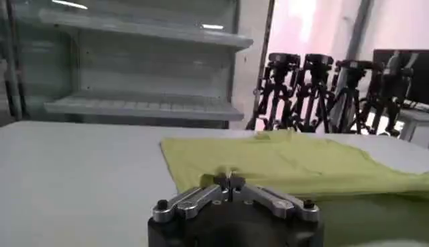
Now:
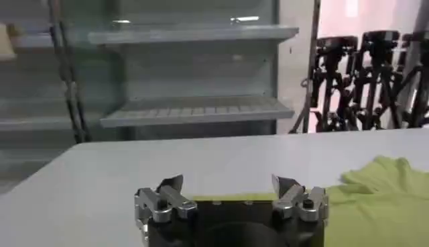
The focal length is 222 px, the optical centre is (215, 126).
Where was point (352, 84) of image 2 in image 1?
[294, 95]
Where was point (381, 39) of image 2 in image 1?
[319, 61]
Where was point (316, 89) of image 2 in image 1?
[265, 97]
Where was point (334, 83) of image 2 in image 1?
[280, 93]
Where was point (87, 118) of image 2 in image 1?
[28, 101]
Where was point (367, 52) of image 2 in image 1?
[308, 70]
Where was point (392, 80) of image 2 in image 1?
[326, 97]
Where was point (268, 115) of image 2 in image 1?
[221, 116]
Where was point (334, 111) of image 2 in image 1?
[279, 118]
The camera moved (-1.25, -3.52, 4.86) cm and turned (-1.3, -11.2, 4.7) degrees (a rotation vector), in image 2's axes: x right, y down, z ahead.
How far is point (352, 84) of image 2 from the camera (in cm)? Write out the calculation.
In image 1: (294, 95)
Lens distortion: small
With the camera's turn undone = (294, 95) rotated by (1.3, 11.2, -4.7) degrees = (344, 78)
Parallax in x = 344 - 352 = -8 px, too small to triangulate
Depth ≈ 117.0 cm
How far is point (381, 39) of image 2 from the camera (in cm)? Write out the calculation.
In image 1: (319, 61)
Lens distortion: small
With the camera's turn undone = (319, 61) rotated by (1.3, 11.2, -4.7) degrees = (372, 36)
Parallax in x = 372 - 381 = -9 px, too small to triangulate
Depth ≈ 111.2 cm
